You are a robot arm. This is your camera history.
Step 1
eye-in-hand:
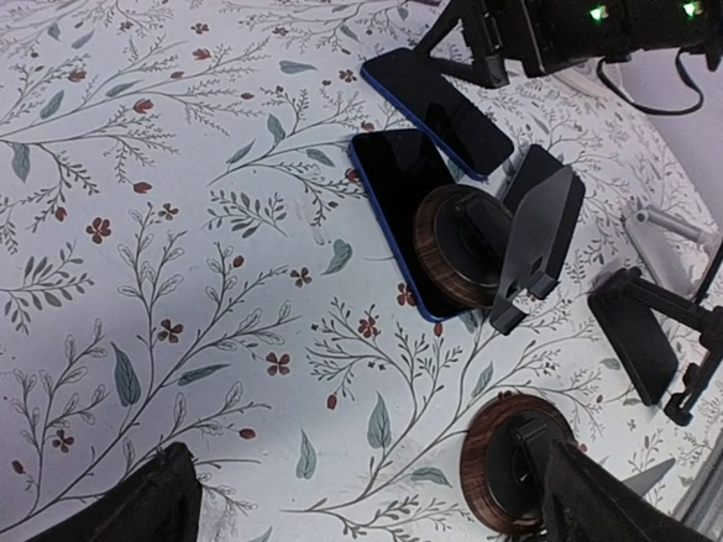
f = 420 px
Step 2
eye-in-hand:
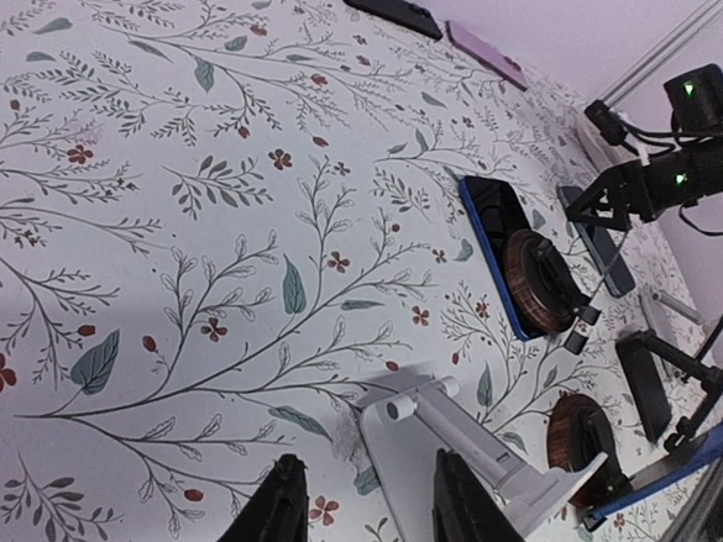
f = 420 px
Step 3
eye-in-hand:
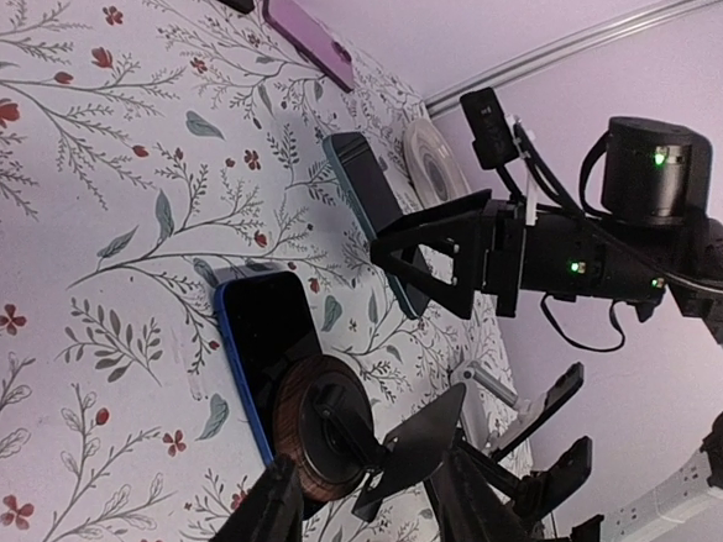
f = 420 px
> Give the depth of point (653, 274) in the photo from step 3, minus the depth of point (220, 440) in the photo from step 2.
56 mm
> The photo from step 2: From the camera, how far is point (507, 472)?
164 mm
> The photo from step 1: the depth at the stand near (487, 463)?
223 mm
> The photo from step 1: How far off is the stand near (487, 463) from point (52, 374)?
250 mm
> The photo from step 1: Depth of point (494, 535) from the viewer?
215 mm
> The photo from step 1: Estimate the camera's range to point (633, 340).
302 mm
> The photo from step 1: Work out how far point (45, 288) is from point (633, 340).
428 mm
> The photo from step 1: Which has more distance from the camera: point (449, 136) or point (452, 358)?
point (449, 136)
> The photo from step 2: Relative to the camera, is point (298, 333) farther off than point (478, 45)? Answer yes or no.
no
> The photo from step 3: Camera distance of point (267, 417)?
217 mm
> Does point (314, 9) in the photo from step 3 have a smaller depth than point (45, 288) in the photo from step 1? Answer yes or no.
no
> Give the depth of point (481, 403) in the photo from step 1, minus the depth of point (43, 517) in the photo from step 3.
139 mm
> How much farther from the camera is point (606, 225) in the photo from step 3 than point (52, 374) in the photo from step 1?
62 mm
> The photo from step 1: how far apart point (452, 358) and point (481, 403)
34 mm
